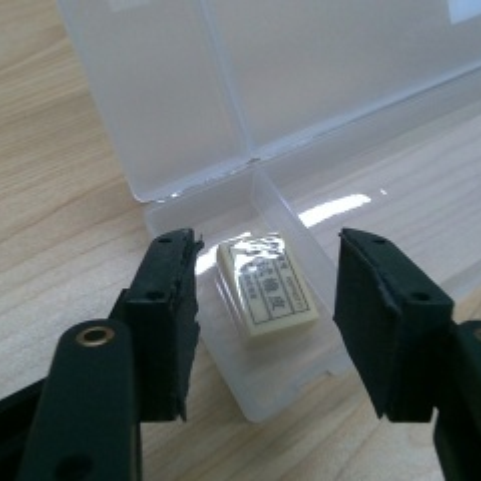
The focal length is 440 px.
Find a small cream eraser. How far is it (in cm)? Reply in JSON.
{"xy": [269, 295], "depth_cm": 13.7}
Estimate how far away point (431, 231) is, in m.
0.16
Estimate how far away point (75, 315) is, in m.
0.14
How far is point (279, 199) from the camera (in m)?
0.15
